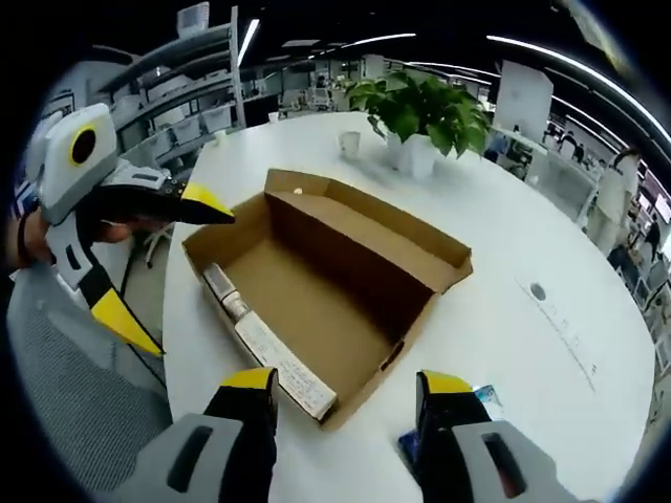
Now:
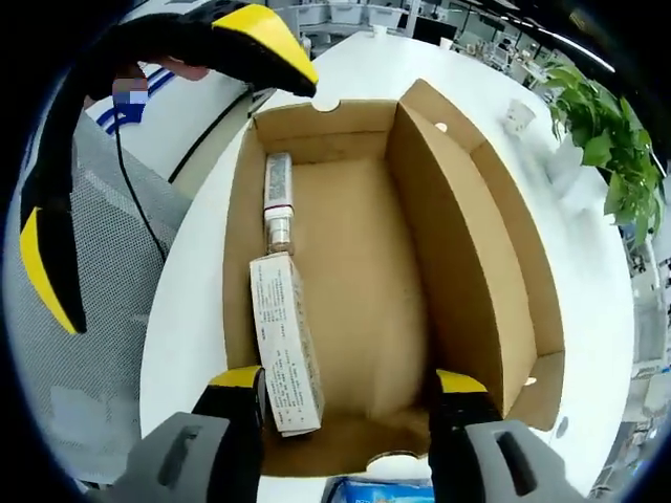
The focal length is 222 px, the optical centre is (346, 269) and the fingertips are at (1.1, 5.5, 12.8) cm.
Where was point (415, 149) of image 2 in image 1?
[291, 214]
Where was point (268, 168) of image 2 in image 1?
[207, 276]
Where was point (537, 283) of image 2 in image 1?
[421, 236]
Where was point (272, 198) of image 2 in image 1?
[221, 292]
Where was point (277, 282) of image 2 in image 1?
[257, 327]
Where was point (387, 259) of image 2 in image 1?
[314, 286]
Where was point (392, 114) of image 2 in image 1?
[265, 201]
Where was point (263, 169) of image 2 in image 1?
[204, 279]
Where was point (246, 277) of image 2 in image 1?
[235, 338]
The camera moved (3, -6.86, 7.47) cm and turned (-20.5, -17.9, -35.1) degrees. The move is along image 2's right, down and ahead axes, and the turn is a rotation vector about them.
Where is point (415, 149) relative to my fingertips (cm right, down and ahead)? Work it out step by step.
Same point in image 1: (291, 214)
Lens distortion: too large to triangulate
Estimated depth ≈ 17.7 cm
Right of the camera ≈ 6.4 cm
Down from the camera ≈ -11.2 cm
From the fingertips = (right, down, depth) − fingertips = (6.4, -11.2, 17.7) − (1.1, 5.5, 12.8) = (5.3, -16.7, 4.9) cm
Between the fingers? no
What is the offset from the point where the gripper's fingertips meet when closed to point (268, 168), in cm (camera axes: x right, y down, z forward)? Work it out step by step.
Same point in image 1: (207, 276)
Lens distortion: too large to triangulate
Estimated depth ≈ 21.1 cm
Right of the camera ≈ -8.4 cm
Down from the camera ≈ -10.9 cm
From the fingertips = (right, down, depth) − fingertips = (-8.4, -10.9, 21.1) − (1.1, 5.5, 12.8) = (-9.5, -16.4, 8.3) cm
Between the fingers? no
